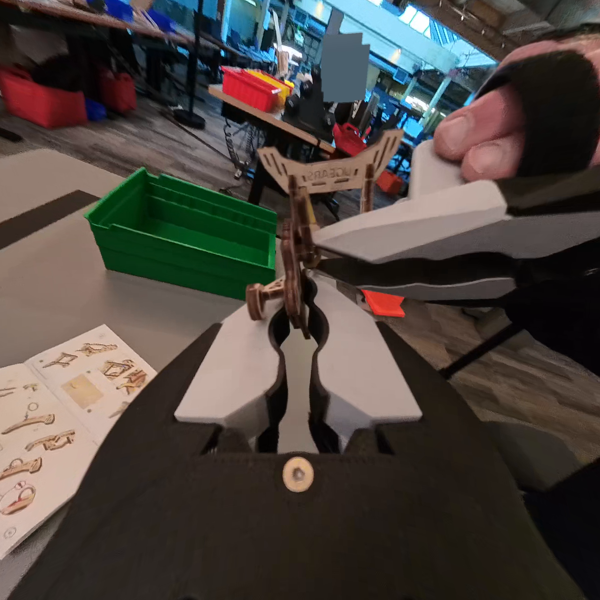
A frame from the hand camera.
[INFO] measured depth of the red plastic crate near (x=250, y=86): 1336 millimeters
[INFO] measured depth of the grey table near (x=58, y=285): 373 millimeters
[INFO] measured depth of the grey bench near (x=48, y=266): 388 millimeters
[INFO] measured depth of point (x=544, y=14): 2740 millimeters
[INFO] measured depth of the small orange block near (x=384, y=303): 1873 millimeters
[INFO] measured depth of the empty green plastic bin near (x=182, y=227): 572 millimeters
